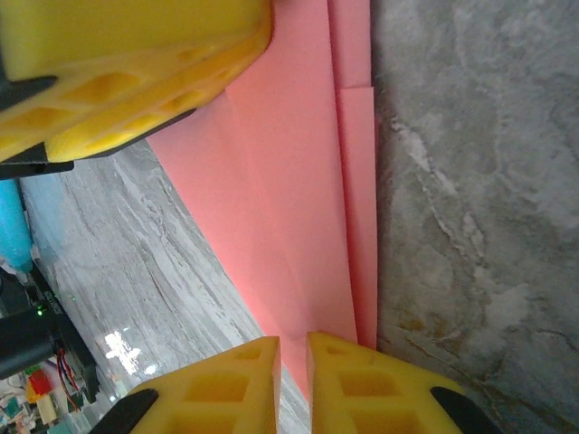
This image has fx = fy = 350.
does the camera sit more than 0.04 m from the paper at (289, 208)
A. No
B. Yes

B. Yes

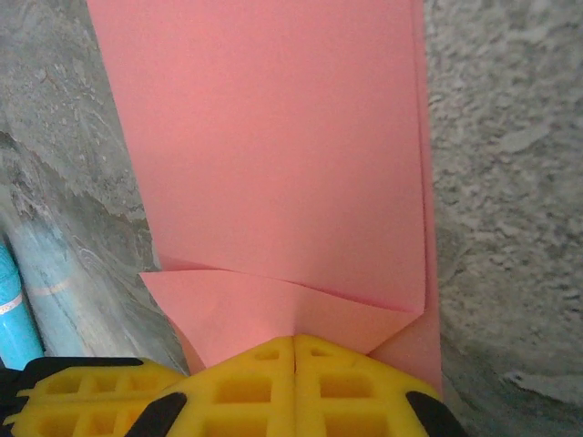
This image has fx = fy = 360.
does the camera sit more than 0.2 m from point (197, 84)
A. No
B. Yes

A. No

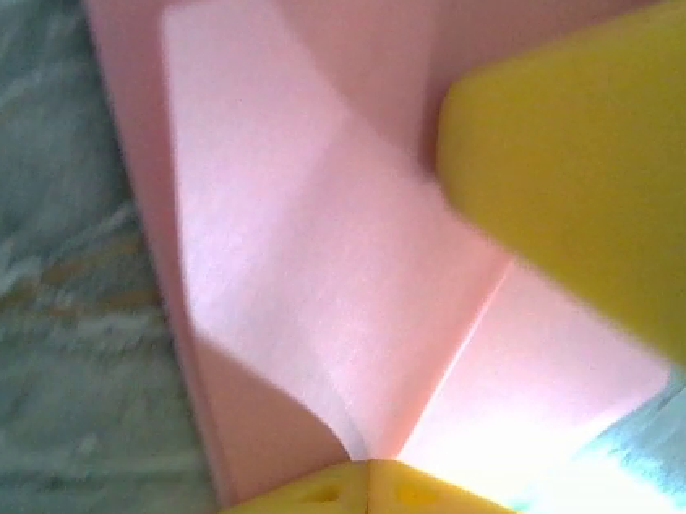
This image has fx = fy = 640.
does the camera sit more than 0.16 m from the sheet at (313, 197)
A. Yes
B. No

B. No

